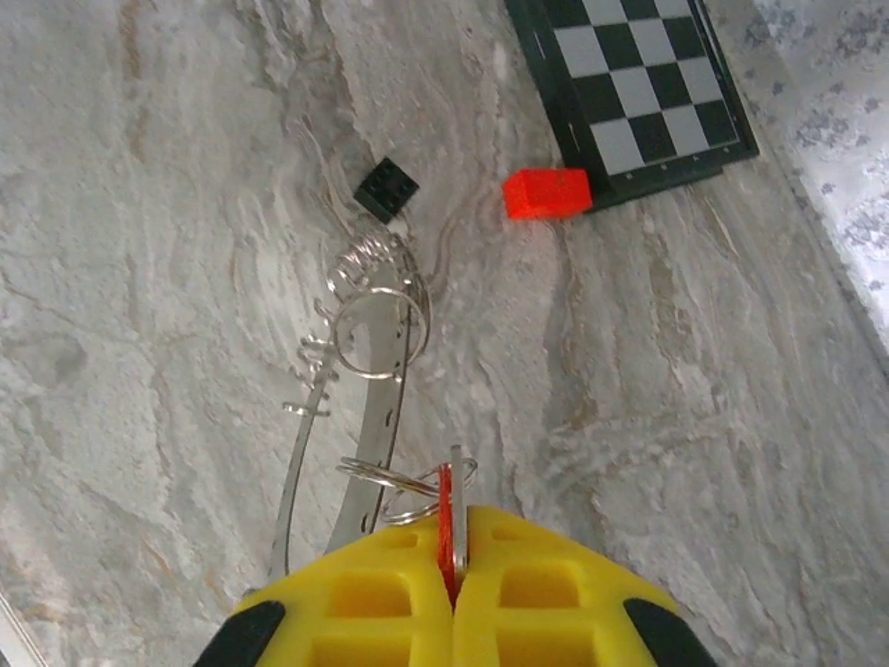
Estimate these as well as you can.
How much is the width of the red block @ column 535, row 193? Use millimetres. Approx. 35 millimetres
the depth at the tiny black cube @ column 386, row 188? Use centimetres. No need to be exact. Approx. 37 centimetres
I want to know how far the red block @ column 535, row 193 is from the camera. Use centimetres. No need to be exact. Approx. 40 centimetres
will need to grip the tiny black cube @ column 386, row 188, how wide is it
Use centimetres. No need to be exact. Approx. 3 centimetres
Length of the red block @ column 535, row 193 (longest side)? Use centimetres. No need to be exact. Approx. 7 centimetres
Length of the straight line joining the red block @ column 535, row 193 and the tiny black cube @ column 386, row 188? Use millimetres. Approx. 112 millimetres
